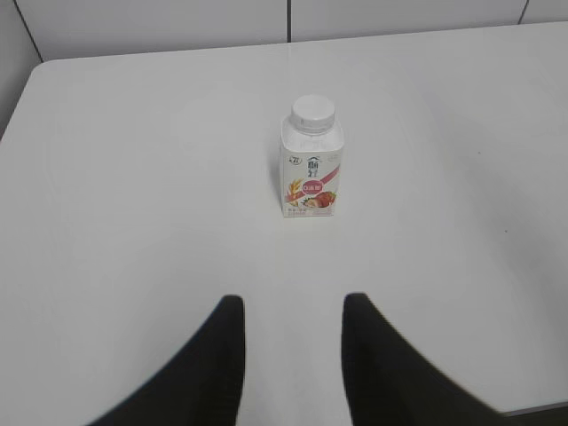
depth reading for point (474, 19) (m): 0.71
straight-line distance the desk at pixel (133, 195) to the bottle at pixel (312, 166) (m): 0.22
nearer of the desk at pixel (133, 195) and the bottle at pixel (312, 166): bottle
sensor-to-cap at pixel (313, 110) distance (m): 0.37
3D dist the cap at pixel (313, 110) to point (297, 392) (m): 0.23
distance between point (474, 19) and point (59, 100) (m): 0.65
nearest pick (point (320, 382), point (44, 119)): point (320, 382)
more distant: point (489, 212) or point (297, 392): point (489, 212)
